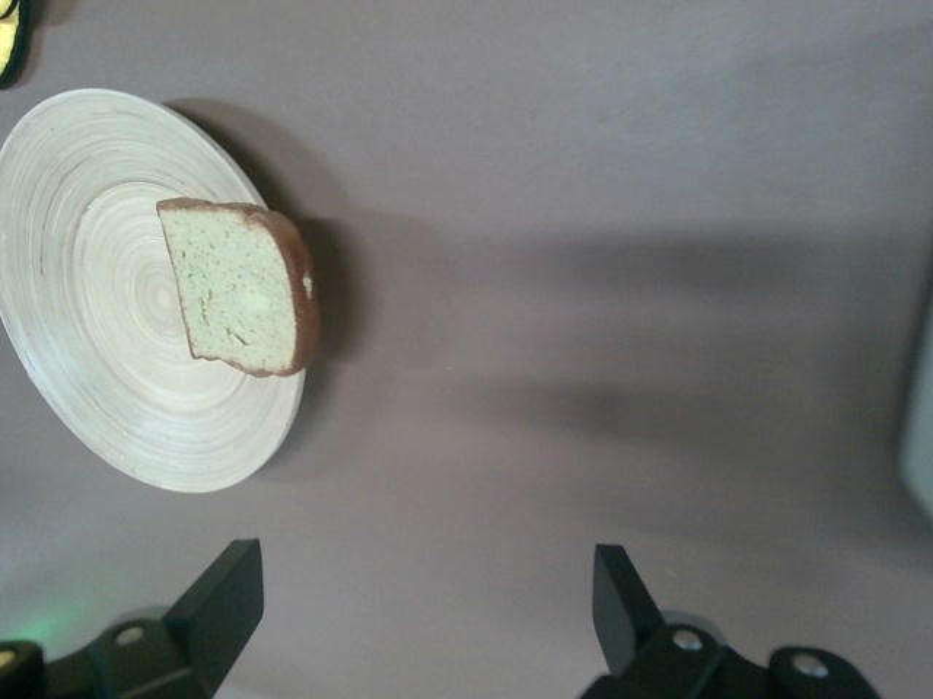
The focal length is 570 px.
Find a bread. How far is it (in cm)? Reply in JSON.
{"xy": [241, 258], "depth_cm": 34.7}
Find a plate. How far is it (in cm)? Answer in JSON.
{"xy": [89, 160], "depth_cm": 40.5}
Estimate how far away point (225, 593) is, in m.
0.128
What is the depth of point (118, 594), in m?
0.595
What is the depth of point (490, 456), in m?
0.392
